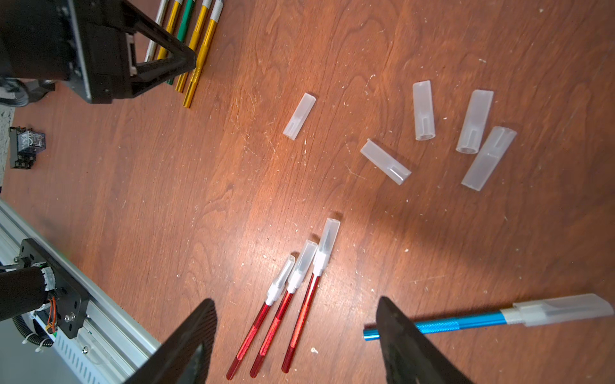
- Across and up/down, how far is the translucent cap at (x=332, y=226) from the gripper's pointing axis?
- The in-plane displacement from the gripper axis to the translucent cap at (x=332, y=226) amounts to 2.8 cm right and 2.1 cm down.
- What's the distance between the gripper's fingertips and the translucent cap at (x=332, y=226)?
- The gap from the gripper tips to the translucent cap at (x=332, y=226) is around 9.5 cm.
